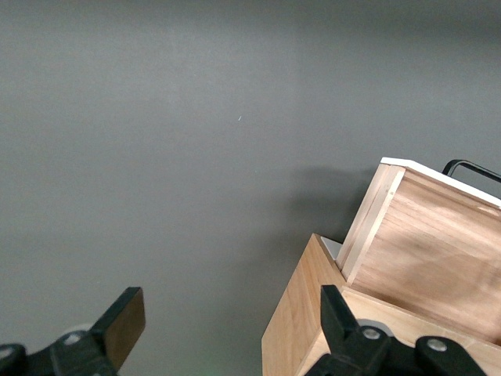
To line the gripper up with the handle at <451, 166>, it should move 0.280 metres to the right and 0.074 metres up.
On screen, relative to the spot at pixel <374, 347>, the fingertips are higher.
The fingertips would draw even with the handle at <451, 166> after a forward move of 0.254 metres.
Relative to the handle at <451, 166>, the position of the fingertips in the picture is lower.
